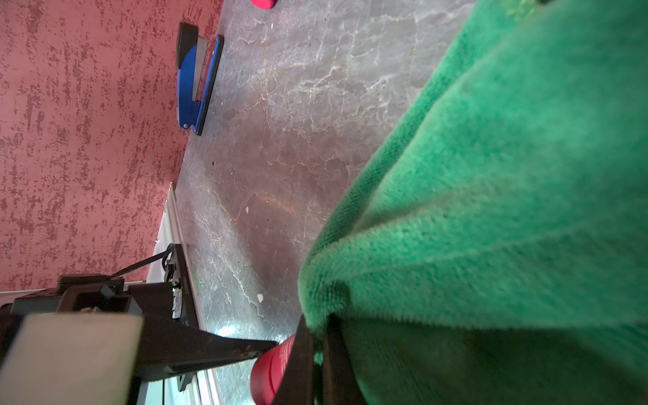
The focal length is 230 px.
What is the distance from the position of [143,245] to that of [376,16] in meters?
0.694

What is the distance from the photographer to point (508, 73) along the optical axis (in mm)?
66

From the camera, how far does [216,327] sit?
0.805 ft

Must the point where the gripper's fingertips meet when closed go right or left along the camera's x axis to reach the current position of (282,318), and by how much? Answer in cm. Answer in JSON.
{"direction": "left", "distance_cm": 2.7}

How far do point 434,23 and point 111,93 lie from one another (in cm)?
56.0

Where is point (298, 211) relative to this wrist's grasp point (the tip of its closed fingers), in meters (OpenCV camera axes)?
(-0.016, -0.042, 0.071)

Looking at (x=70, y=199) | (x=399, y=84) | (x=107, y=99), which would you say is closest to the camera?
(x=399, y=84)

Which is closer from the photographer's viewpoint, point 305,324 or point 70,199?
point 305,324

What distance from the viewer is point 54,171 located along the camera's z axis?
43.0 cm

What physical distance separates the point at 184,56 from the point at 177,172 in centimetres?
28.5

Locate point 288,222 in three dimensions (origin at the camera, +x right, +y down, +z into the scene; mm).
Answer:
(-24, 17, 173)

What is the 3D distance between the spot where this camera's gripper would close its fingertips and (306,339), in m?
0.018

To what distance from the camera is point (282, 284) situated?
16.8 centimetres

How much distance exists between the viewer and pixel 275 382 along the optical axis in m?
0.113

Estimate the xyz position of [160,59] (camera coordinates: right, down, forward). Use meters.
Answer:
(-0.312, -0.255, 0.445)

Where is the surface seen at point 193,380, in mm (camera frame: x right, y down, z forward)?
(-154, 207, 277)

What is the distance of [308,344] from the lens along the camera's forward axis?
76 mm

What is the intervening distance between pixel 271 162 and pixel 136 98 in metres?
0.431

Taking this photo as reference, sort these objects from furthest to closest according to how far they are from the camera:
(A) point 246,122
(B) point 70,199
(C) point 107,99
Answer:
1. (B) point 70,199
2. (C) point 107,99
3. (A) point 246,122

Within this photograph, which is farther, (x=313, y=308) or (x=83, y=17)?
(x=83, y=17)

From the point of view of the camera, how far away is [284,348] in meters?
0.119

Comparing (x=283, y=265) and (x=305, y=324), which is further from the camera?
(x=283, y=265)

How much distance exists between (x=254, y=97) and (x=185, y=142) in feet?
1.227

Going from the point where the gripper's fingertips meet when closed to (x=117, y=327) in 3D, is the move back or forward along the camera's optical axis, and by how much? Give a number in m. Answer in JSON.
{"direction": "back", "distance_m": 0.042}

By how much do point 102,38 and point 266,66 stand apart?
1.235 feet

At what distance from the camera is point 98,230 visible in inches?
20.16

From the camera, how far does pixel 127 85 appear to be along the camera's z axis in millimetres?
434
